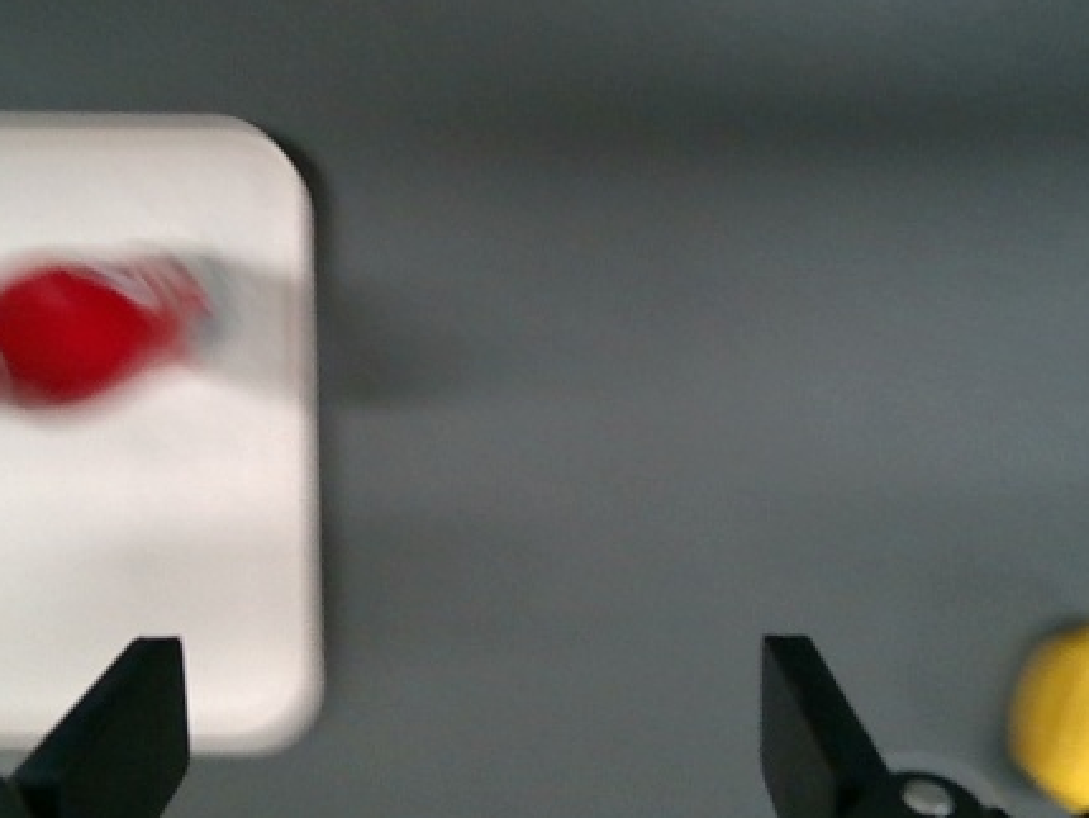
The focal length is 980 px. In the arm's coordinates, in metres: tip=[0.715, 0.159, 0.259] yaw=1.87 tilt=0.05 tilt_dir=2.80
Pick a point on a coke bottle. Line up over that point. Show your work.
Coke bottle: pixel (34, 338)
Going straight down, the gripper lands at: (485, 392)
Error right in the picture ≈ -0.127 m
Error up in the picture ≈ 0.041 m
Picture right, in the arm's axes = (cos(yaw), sin(yaw)) = (cos(1.87), sin(1.87)) = (-0.295, 0.956)
Picture up, in the arm's axes = (-sin(yaw), cos(yaw)) = (-0.956, -0.295)
Move = error right * picture right + error up * picture up = -0.127 * (-0.295, 0.956) + 0.041 * (-0.956, -0.295) = (-0.002, -0.134) m
New position = tip + move = (0.715, 0.159) + (-0.002, -0.134) = (0.713, 0.025) m
Length of the move = sqrt((-0.002)^2 + (-0.134)^2) = 0.134 m
Lined up before the move (within 0.02 m)? 0.134 >= 0.02, so no
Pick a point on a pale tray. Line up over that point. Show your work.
Pale tray: pixel (8, 576)
Going straight down, the gripper lands at: (485, 392)
Error right in the picture ≈ -0.208 m
Error up in the picture ≈ -0.073 m
Picture right, in the arm's axes = (cos(yaw), sin(yaw)) = (cos(1.87), sin(1.87)) = (-0.295, 0.956)
Picture up, in the arm's axes = (-sin(yaw), cos(yaw)) = (-0.956, -0.295)
Move = error right * picture right + error up * picture up = -0.208 * (-0.295, 0.956) + (-0.073) * (-0.956, -0.295) = (0.131, -0.177) m
New position = tip + move = (0.715, 0.159) + (0.131, -0.177) = (0.846, -0.018) m
Length of the move = sqrt(0.131^2 + (-0.177)^2) = 0.220 m
Lined up before the move (within 0.02 m)? 0.220 >= 0.02, so no
